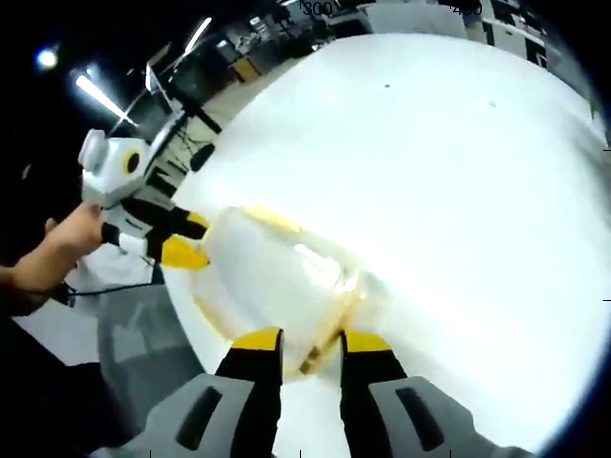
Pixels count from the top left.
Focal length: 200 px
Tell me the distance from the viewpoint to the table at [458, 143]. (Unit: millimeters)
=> 191 millimeters
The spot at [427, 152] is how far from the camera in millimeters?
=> 209 millimeters
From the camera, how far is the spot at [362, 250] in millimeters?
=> 204 millimeters
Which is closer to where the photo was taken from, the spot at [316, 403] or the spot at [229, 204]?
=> the spot at [316, 403]
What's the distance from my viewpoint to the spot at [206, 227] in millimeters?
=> 227 millimeters
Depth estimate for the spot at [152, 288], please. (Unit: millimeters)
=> 349 millimeters
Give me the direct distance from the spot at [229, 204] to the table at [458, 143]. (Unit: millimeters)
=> 389 millimeters
